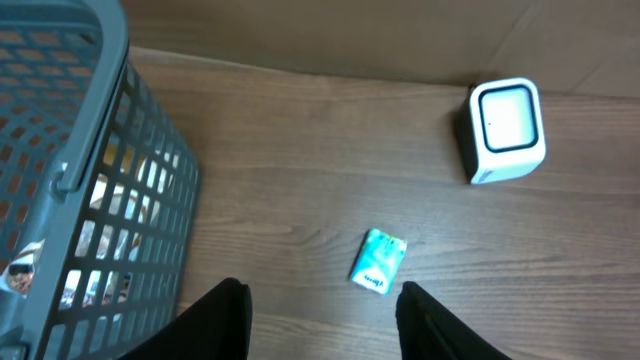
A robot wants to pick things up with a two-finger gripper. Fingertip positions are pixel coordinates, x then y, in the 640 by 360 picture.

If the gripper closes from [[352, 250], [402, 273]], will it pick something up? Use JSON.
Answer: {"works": true}

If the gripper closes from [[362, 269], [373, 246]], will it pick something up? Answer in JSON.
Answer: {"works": false, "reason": "too_narrow"}

